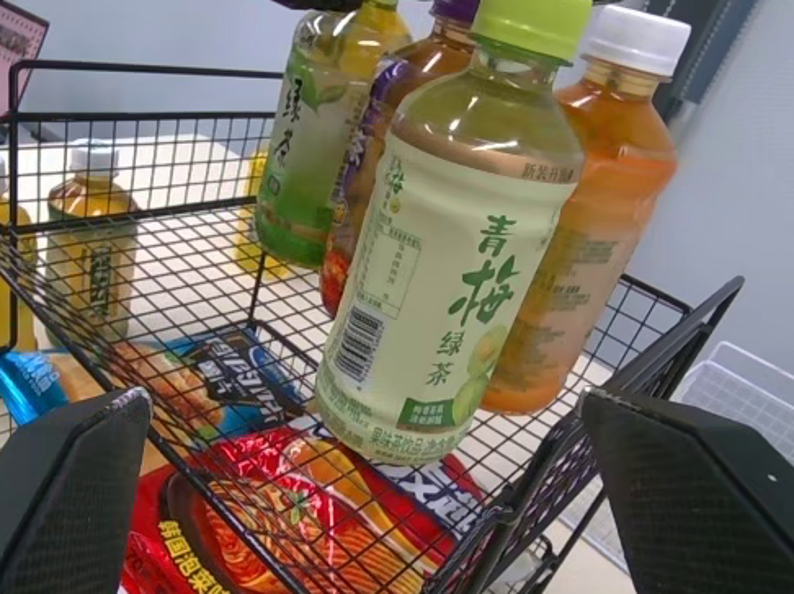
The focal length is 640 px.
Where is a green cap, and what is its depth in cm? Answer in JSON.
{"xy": [543, 20], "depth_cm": 16.2}
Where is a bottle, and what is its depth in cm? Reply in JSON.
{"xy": [482, 162], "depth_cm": 17.2}
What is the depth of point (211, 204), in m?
0.375
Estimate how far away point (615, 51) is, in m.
0.204
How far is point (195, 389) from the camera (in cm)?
34.4
